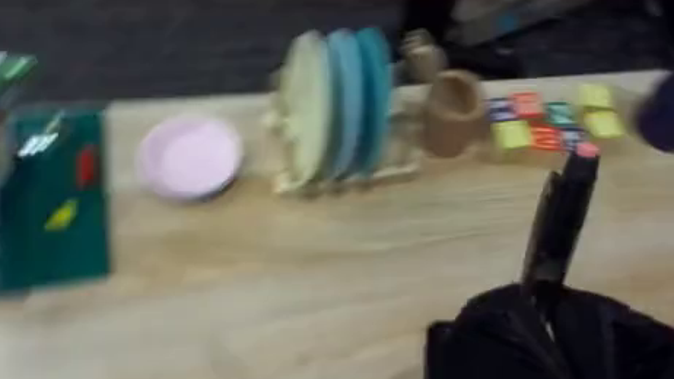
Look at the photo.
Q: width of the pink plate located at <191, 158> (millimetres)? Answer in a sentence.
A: The width across the pink plate located at <191, 158> works out to 86 millimetres.
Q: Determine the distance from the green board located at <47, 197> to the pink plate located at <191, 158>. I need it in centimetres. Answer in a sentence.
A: The straight-line distance between the green board located at <47, 197> and the pink plate located at <191, 158> is 11.3 centimetres.
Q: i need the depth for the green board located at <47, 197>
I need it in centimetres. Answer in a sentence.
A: In camera coordinates, the green board located at <47, 197> has a depth of 42.4 centimetres.
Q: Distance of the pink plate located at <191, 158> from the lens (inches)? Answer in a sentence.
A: In camera coordinates, the pink plate located at <191, 158> has a depth of 18.0 inches.
